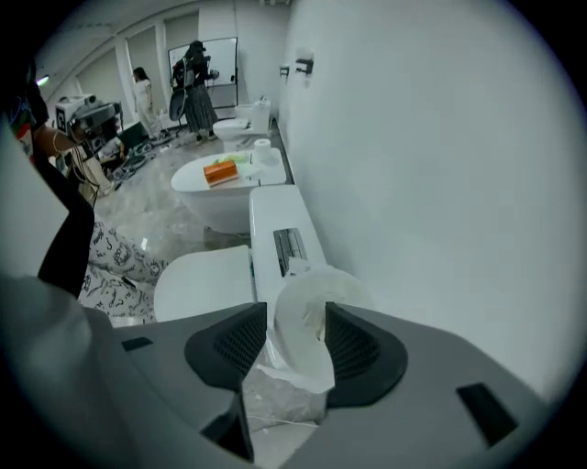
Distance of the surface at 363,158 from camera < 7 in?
Nope

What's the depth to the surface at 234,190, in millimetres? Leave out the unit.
632

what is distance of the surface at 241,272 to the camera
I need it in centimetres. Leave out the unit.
46.4

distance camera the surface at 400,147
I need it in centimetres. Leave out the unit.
25.9

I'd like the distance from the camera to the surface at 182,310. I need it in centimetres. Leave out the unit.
36.6

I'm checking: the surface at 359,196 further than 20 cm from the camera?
Yep

